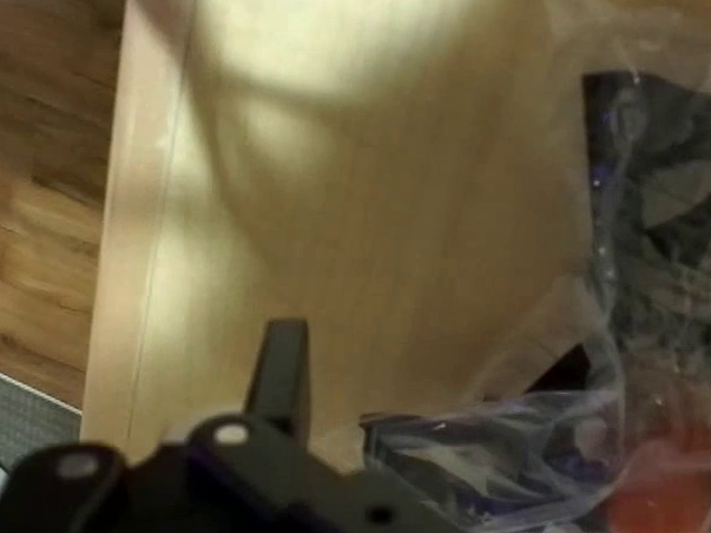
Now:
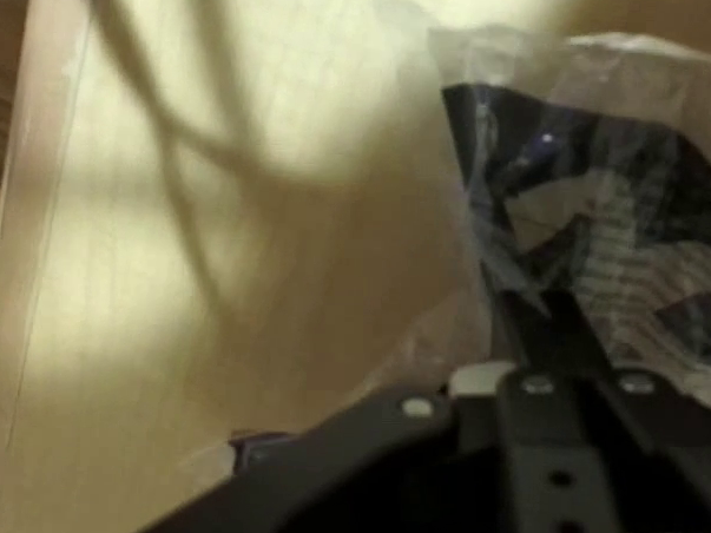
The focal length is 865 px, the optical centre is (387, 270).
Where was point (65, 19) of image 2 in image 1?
[154, 97]
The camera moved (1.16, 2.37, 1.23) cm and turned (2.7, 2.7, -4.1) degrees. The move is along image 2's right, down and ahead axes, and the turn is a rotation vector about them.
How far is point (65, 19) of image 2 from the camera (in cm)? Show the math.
Match in image 1: (154, 97)
Lens distortion: small
Without the rotation = (154, 97) rotated by (-2.7, -2.7, 4.1) degrees = (124, 119)
Shift in y = 119 − 19 = 100 px
Pixels from centre = 119 − 270 = -151 px
Depth = (focal length × move down − pixels from centre × move ahead) ÷ shift = (865 × 2.37 − (-151) × 1.23) ÷ 100 = (2050.05 − (-185.73)) ÷ 100 = 2235.78 ÷ 100 = 22.4 cm
